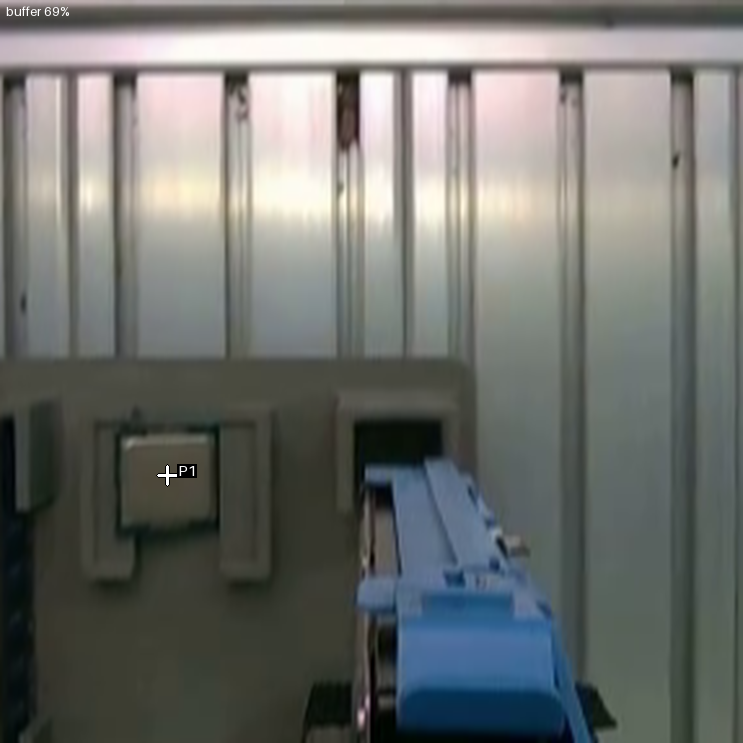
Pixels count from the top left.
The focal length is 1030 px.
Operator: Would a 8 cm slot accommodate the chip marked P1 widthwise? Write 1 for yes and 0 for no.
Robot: 1
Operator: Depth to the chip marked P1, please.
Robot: around 35.1 cm
